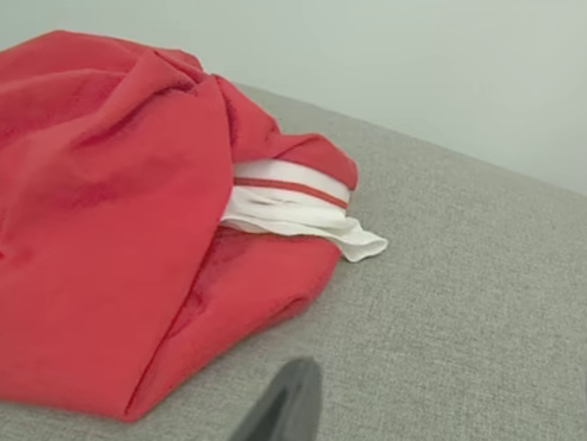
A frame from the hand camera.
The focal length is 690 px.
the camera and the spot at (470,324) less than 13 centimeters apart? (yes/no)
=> No.
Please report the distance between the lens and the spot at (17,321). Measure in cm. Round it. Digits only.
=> 22
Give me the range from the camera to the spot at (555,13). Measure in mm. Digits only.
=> 544
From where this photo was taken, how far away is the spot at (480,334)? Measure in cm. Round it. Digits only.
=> 27
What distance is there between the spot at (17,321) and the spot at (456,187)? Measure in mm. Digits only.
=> 243
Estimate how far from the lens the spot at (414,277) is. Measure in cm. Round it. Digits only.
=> 30
